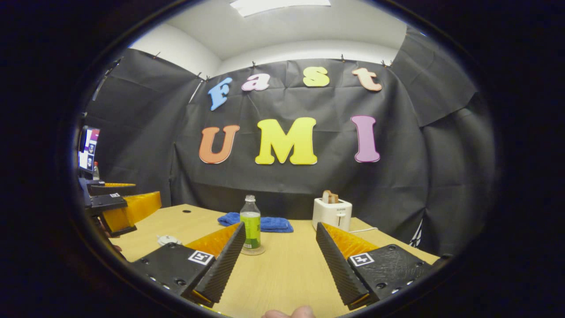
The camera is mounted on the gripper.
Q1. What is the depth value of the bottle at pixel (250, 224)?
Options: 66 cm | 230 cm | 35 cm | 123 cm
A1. 35 cm

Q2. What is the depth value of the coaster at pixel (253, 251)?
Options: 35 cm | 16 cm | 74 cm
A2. 35 cm

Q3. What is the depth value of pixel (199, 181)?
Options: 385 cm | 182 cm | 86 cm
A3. 86 cm

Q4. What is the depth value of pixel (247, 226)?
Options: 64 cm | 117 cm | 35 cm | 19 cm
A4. 35 cm

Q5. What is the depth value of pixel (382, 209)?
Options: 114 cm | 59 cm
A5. 59 cm

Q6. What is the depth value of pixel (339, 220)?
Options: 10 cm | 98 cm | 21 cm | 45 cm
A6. 45 cm

